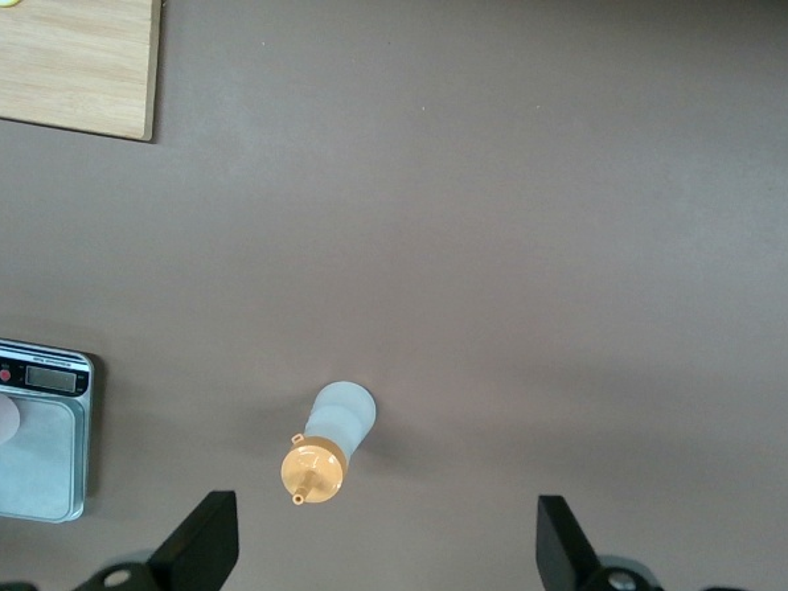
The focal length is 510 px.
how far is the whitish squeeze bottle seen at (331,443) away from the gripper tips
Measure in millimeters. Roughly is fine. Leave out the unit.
292
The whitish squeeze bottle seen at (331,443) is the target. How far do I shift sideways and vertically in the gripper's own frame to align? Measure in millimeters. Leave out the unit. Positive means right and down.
[-68, 80]
